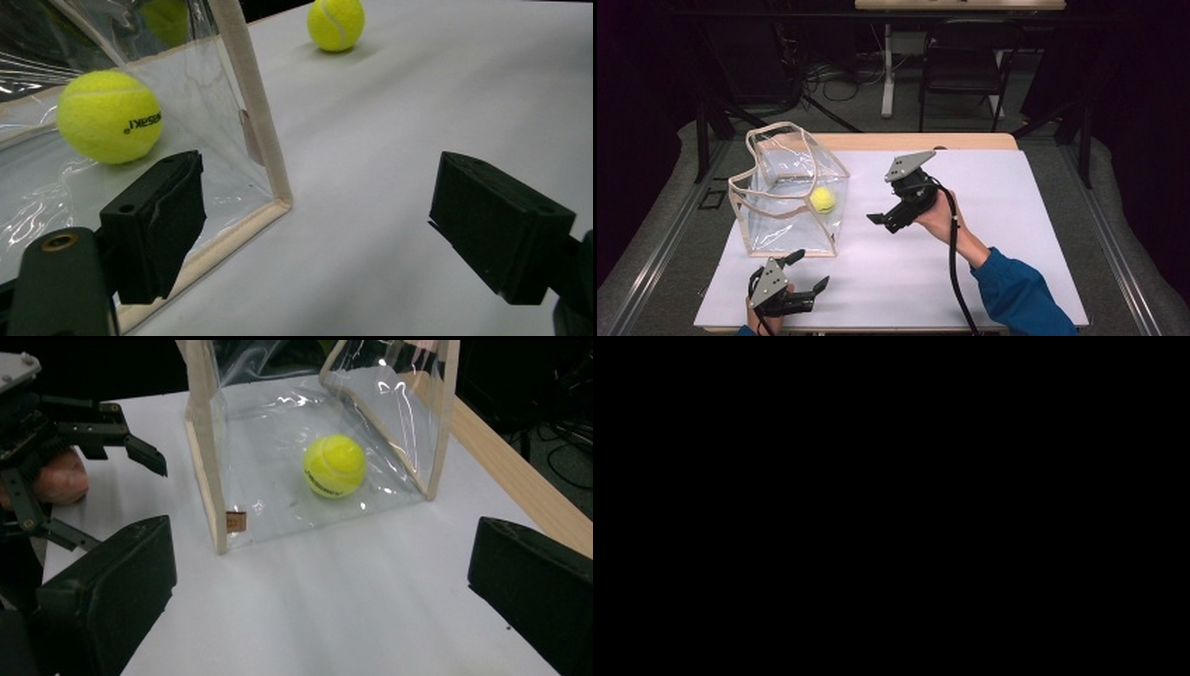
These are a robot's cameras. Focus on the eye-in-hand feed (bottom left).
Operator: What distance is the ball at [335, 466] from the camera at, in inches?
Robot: 11.8
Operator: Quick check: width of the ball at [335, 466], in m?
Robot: 0.062
